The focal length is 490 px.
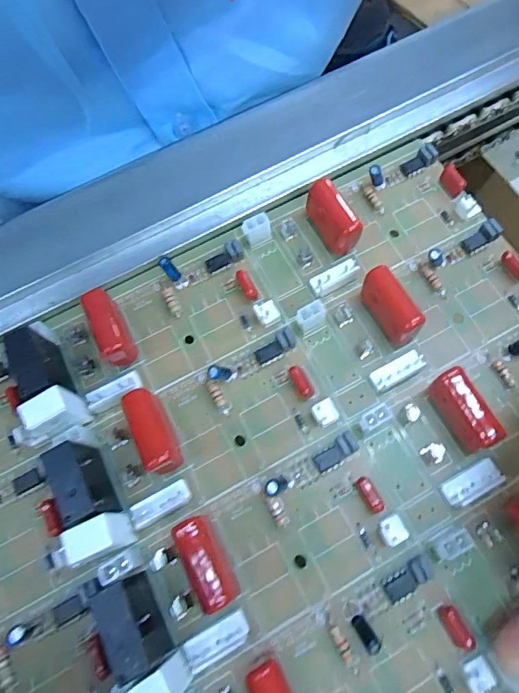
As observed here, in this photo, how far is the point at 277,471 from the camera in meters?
0.178

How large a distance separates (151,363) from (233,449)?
47mm

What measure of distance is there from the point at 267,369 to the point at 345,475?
48 millimetres

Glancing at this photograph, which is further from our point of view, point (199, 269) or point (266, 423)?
point (199, 269)

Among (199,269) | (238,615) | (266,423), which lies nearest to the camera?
(238,615)

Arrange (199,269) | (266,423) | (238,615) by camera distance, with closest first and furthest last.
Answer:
(238,615) → (266,423) → (199,269)

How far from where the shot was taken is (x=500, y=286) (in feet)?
0.631

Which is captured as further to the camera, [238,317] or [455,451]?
[238,317]

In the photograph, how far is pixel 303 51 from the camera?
21.1 centimetres

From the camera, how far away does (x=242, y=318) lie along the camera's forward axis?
196mm

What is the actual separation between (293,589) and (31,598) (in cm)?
8.7

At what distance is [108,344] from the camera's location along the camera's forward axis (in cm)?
17.9

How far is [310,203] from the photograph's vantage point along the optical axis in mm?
200

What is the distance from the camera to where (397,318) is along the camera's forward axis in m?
0.176

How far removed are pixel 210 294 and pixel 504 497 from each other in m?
0.131

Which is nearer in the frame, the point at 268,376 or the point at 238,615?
the point at 238,615

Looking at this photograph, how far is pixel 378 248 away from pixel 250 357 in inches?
2.82

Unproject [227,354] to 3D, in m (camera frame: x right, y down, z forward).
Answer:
(-0.012, 0.002, 0.193)

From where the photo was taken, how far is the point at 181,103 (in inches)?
8.65

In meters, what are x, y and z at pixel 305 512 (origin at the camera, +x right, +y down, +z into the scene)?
(0.016, 0.057, 0.173)

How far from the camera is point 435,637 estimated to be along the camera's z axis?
159 mm

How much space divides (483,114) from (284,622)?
23.0 cm

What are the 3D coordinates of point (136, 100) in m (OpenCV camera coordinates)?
(-0.054, -0.110, 0.213)
